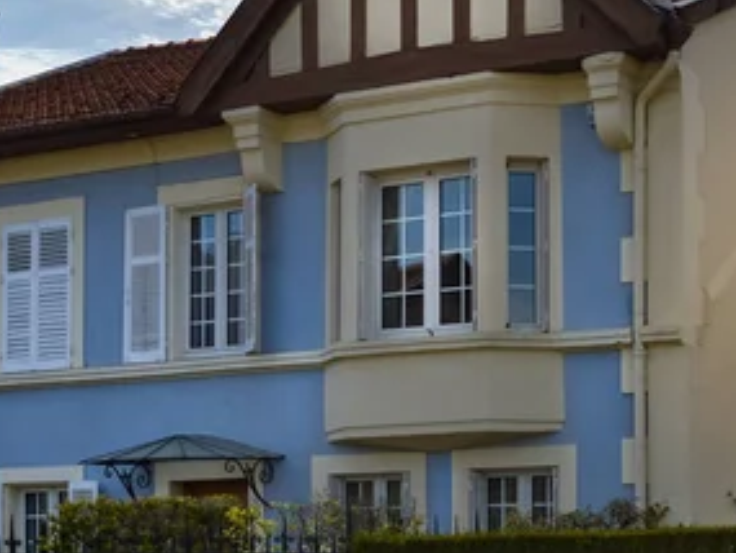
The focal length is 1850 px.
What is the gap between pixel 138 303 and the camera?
64.3ft

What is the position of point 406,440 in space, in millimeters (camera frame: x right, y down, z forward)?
(360, 1521, 17166)

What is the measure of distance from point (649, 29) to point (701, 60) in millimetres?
1152

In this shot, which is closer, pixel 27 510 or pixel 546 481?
pixel 546 481

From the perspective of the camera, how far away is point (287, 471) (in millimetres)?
18248

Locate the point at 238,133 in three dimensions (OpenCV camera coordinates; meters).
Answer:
(-1.27, -1.42, 18.40)

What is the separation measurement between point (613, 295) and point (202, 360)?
4.59 m

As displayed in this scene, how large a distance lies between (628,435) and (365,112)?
3.96 meters

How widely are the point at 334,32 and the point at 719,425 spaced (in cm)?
522

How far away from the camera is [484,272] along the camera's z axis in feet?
54.7

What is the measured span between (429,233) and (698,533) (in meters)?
5.57

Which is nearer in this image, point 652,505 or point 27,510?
point 652,505

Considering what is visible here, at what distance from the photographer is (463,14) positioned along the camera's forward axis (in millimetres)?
16990

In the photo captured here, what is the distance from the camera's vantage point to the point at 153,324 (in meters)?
19.5

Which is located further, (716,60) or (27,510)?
(27,510)

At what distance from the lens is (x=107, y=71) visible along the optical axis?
2317 cm

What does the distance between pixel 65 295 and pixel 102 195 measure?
3.82 feet

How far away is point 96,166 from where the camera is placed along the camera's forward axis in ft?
65.9

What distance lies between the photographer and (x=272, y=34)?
18.2m

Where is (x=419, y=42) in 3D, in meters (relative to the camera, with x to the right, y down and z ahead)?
(0.48, -2.18, 17.22)

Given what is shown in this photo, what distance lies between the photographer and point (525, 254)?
55.7 ft
